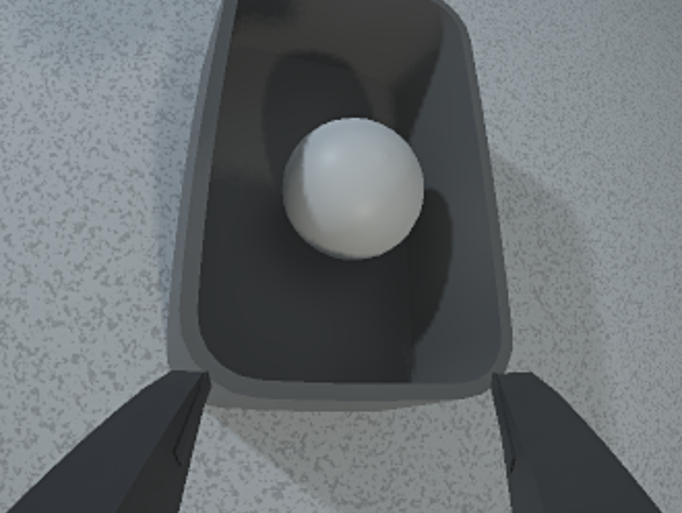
The distance from the fingertips to the ball @ (352,189) is 11.9 centimetres.
To point right at the spot at pixel (395,46), the image-frame shift for the gripper is up.
Relative to the end effector, the bin @ (255,261) falls on the left.
The axial distance from the jaws to the bin @ (255,261) is 13.4 centimetres.
The Euclidean distance from the gripper fingertips to the spot at pixel (387,195) is 12.2 centimetres.
The arm's lateral step to align the jaws with the spot at pixel (395,46) is 1.2 centimetres to the right.
Only counting the approach direction, the spot at pixel (395,46) is forward of the fingertip plane by 23.4 centimetres.
